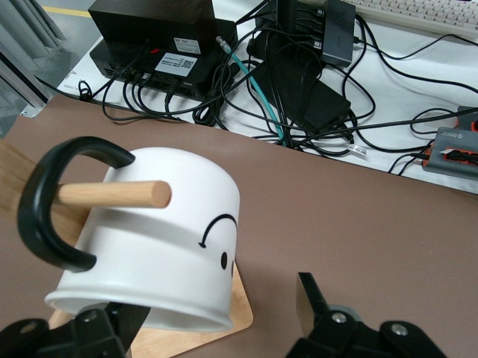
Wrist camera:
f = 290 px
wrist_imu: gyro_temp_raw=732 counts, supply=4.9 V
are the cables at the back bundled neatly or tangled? They're tangled, lying in loose loops around the black boxes.
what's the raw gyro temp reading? 732 counts
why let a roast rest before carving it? Resting lets the juices settle back into the meat so less runs out when you cut it.
What distance is the cup near x=165, y=239 from the camera at? roughly 13.5 cm
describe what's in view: A white mug with a black handle and a simple face drawn on it sits by a wooden peg on a brown surface, with black gripper parts in front and black boxes, cables and part of a keyboard behind.
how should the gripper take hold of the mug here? Grip it gently by the black handle, keeping clear of the wooden peg beside it.
